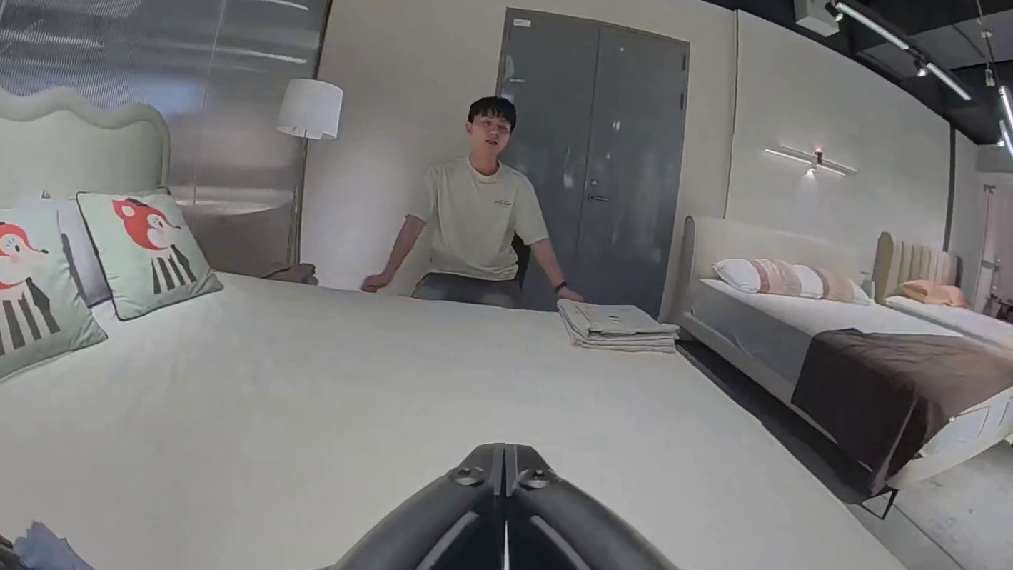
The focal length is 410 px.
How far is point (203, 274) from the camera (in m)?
1.004
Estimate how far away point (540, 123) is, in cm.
273.5
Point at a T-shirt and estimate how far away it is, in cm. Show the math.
Pixel: (475, 211)
Edges: (413, 208), (547, 230)
Size in pixels = √((547 − 413)² + (230 − 208)²) = 136 px
True size ≈ 52.0 cm
Distance = focal length × true size ÷ size in pixels = 410 × 52.0 ÷ 136 = 156.8 cm
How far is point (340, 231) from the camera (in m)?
2.727
